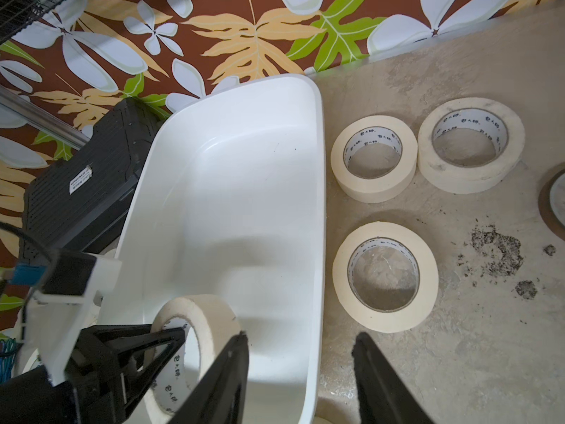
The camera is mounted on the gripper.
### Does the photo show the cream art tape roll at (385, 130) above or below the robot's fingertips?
The cream art tape roll at (385, 130) appears above the robot's fingertips in the photo.

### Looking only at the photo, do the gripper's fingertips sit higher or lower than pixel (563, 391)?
In the photo, the gripper's fingertips appear higher than pixel (563, 391).

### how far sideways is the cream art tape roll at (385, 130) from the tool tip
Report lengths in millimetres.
Approximately 125 millimetres to the right.

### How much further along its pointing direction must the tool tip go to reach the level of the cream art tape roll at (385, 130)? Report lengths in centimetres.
29.8 centimetres.

